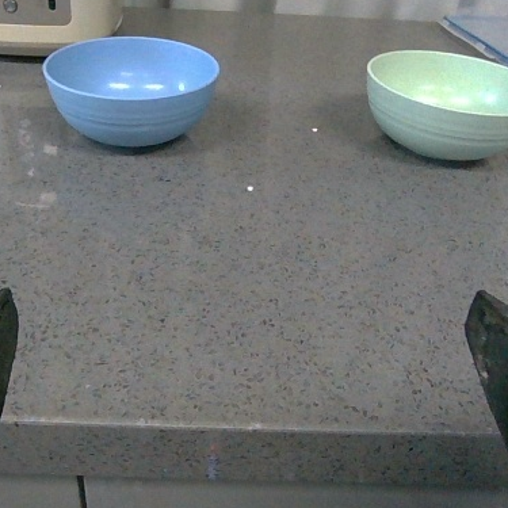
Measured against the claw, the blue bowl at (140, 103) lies left.
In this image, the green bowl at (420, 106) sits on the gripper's right.
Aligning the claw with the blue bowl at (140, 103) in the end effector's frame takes 0.039 meters left and 0.058 meters down.
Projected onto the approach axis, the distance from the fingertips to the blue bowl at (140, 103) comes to 0.267 meters.
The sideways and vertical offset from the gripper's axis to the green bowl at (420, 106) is 0.155 meters right and 0.064 meters down.
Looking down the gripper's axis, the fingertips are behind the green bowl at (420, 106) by 0.280 meters.
